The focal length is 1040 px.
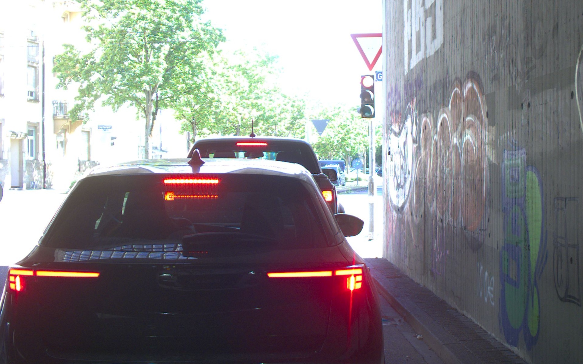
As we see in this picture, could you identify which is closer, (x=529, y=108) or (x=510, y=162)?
(x=529, y=108)

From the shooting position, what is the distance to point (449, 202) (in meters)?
10.8

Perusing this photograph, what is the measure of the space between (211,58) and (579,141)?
5009cm

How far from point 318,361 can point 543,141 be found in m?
3.29

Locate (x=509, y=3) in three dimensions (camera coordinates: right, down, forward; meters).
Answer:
(1.73, -1.36, 8.17)

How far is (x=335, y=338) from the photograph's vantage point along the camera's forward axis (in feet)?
14.2

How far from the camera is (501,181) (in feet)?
27.4

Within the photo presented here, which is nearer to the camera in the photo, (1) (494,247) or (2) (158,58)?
(1) (494,247)

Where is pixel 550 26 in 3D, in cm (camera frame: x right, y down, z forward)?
(175, -101, 697)

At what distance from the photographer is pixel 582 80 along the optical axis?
20.6 ft

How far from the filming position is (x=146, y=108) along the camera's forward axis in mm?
67777

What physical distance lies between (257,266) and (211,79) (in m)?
54.2

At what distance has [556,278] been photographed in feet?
22.0

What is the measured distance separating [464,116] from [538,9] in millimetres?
2810

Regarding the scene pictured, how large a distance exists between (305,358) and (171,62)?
166ft

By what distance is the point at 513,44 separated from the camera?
26.2ft

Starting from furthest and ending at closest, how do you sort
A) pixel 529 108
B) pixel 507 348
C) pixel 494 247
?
pixel 494 247 > pixel 507 348 > pixel 529 108

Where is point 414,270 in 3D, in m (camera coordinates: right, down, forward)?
(1.57, 1.15, 13.07)

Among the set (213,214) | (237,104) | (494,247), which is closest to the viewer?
(213,214)

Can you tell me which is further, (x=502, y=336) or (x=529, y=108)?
(x=502, y=336)

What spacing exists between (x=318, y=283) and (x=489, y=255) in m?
4.81

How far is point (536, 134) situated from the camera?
7298 mm

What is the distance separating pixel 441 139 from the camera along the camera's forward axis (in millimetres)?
11417
